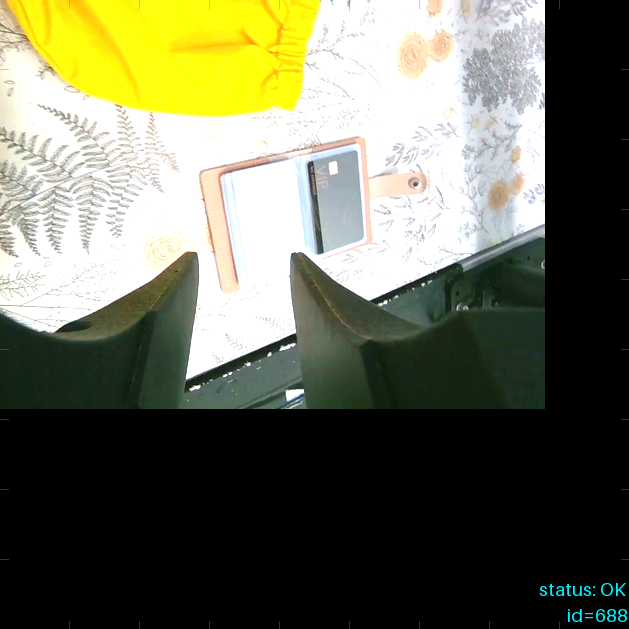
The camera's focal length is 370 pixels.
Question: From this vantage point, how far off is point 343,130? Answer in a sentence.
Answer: From the look of it, point 343,130 is 0.335 meters from the camera.

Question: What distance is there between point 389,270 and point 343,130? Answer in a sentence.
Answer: Going straight from point 389,270 to point 343,130 covers 0.160 meters.

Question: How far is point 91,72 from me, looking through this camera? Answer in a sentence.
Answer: From the viewpoint of this photo, point 91,72 is 0.213 meters away.

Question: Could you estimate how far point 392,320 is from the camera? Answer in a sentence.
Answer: Point 392,320 appears at a camera distance of 0.078 meters.

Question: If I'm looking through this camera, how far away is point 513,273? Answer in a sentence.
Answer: Along the camera's viewing axis, point 513,273 is 0.458 meters out.

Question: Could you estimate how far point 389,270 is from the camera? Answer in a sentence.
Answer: The distance between the camera and point 389,270 comes out to 0.394 meters.

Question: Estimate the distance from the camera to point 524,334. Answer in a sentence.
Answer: The camera depth at point 524,334 is 0.034 meters.

